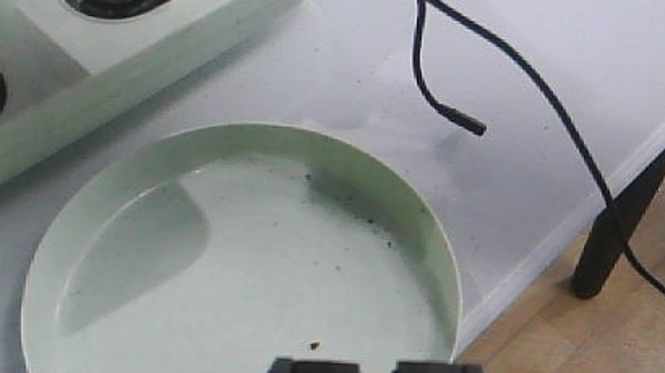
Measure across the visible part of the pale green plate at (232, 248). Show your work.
Actual span: about 18.2 cm
Edge pixels: (26, 361), (431, 213)
Span in the image = sqrt((431 - 26)^2 + (361 - 213)^2) = 431 px
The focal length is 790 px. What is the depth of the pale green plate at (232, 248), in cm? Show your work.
Distance = focal length * actual span / span in the image = 790 * 18.2 / 431 = 33.4 cm
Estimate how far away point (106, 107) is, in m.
0.369
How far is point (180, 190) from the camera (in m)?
0.382
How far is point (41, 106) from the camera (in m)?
0.339
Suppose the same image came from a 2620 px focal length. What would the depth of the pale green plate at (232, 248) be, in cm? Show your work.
Distance = focal length * actual span / span in the image = 2620 * 18.2 / 431 = 110.6 cm
